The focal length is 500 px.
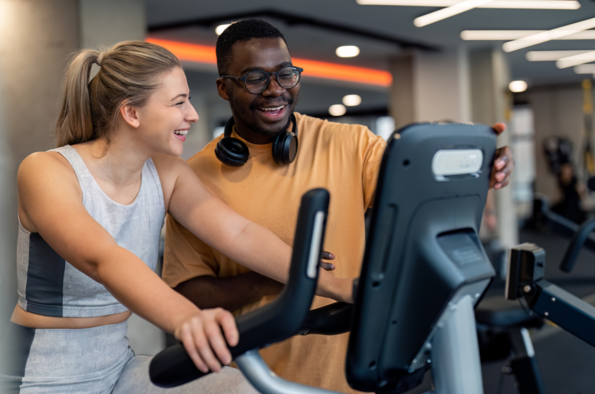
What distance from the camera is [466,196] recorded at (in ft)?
2.31

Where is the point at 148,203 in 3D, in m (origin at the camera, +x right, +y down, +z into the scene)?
(-0.33, 0.01, 1.10)

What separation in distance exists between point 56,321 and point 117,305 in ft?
0.38

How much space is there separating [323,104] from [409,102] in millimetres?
5375

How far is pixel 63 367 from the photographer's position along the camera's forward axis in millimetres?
970

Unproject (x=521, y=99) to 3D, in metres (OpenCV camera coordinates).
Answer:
(5.05, -2.19, 11.24)

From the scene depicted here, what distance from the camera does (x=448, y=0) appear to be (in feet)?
14.0

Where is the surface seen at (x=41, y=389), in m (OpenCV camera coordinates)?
(-0.49, 0.37, 0.95)

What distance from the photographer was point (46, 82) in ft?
9.14

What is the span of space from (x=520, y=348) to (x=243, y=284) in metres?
1.37

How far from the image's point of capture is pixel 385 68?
7570mm

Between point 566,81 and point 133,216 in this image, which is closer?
point 133,216

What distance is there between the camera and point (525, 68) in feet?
27.4

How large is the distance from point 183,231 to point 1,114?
0.63m

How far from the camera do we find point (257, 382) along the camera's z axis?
67cm

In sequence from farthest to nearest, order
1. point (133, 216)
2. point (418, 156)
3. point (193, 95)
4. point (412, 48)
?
point (193, 95) > point (412, 48) > point (133, 216) > point (418, 156)

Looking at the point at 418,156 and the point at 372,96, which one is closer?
the point at 418,156

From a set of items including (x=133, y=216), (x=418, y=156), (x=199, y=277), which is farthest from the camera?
(x=199, y=277)

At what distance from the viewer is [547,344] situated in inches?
143

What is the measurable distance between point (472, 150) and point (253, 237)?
56 cm

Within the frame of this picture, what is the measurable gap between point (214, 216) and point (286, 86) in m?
0.37

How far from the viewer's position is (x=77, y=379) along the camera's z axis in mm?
972

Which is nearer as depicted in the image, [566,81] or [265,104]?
[265,104]
